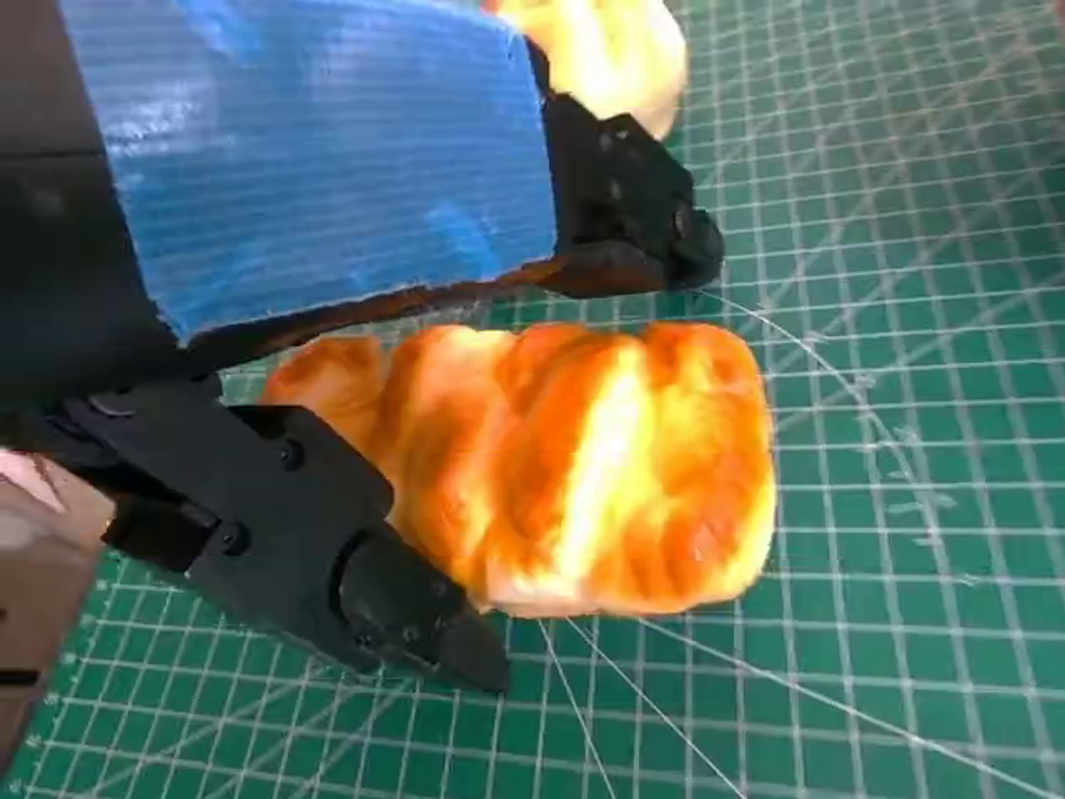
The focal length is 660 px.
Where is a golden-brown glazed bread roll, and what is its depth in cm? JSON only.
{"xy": [578, 470], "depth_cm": 10.9}
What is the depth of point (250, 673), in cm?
15.8
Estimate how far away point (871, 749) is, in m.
0.116
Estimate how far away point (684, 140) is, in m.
0.209
